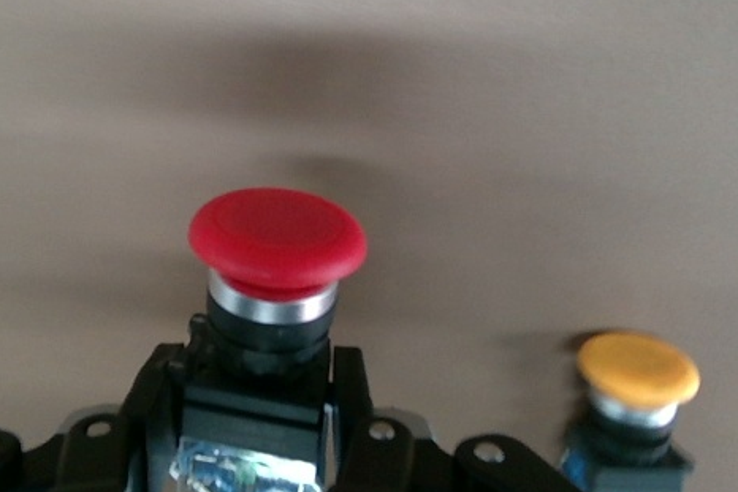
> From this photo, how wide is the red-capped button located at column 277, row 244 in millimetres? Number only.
37
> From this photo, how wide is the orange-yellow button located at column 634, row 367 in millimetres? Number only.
40
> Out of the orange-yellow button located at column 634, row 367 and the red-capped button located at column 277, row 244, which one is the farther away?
orange-yellow button
